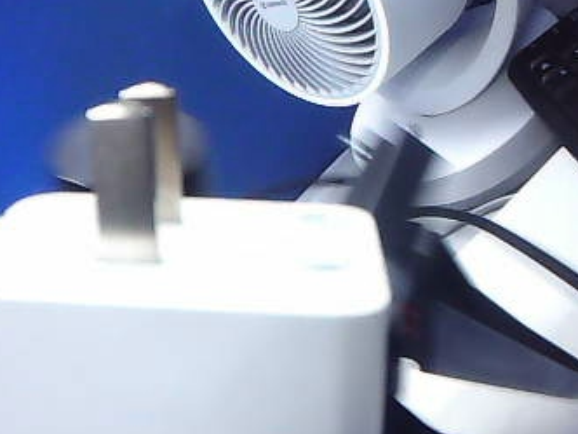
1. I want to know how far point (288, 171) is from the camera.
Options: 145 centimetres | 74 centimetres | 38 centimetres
74 centimetres
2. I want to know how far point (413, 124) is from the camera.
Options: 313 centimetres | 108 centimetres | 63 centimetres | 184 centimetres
63 centimetres
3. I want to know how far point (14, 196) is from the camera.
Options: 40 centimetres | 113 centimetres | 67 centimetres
67 centimetres
